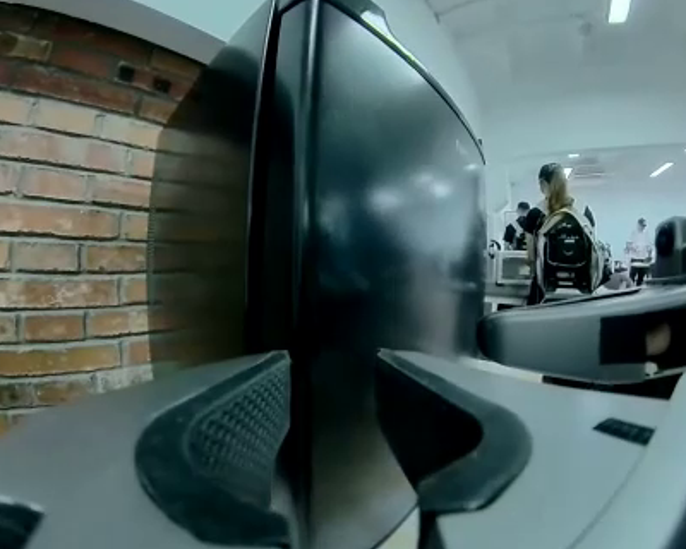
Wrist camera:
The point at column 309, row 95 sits 0.10 metres from the camera.
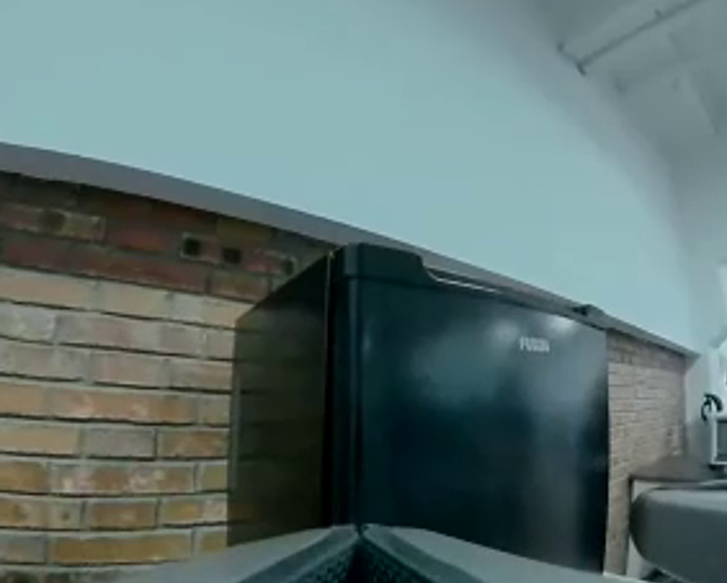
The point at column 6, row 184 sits 0.51 metres from the camera.
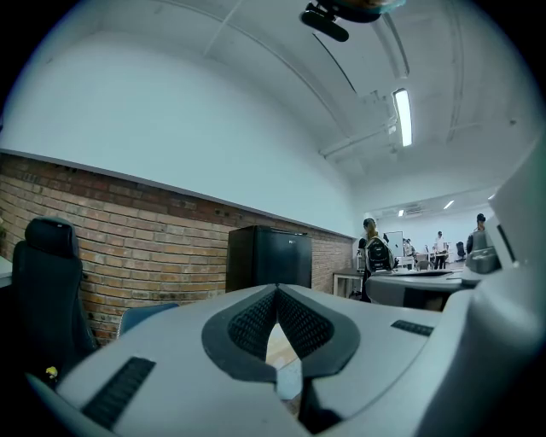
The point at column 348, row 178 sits 3.06 metres from the camera.
